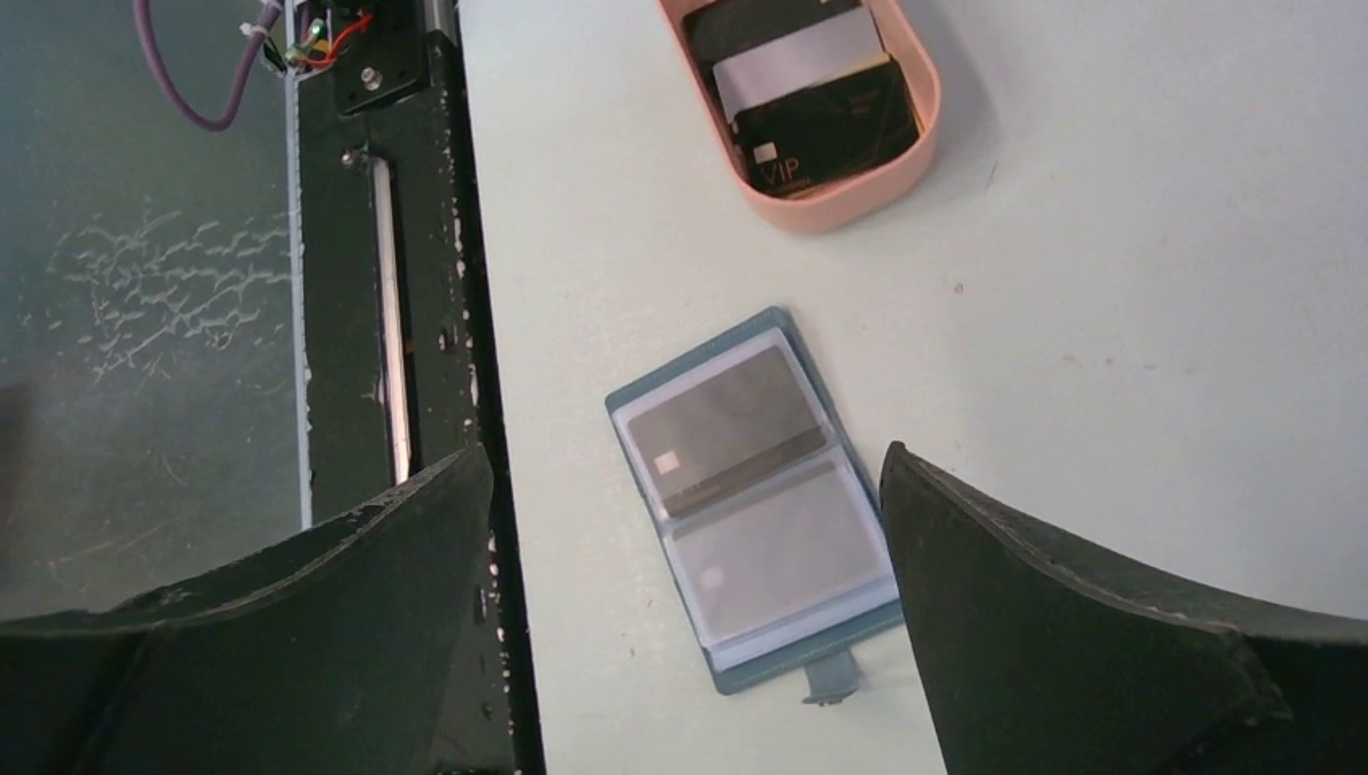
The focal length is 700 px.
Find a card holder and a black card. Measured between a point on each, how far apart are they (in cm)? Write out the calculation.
Card holder: at (752, 483), depth: about 32.8 cm
Black card: at (833, 129), depth: about 35.2 cm
Gap in the image plane: about 18.1 cm
Depth gap = 35.2 - 32.8 = 2.4 cm
Straight-line distance = sqrt(gap in the image plane^2 + depth gap^2) = sqrt(18.1^2 + 2.4^2) = 18.3 cm
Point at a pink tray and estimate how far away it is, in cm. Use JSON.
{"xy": [810, 213], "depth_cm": 32.8}
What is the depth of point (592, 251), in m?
0.393
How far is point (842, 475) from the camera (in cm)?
31.6
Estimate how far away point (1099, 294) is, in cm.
30.8
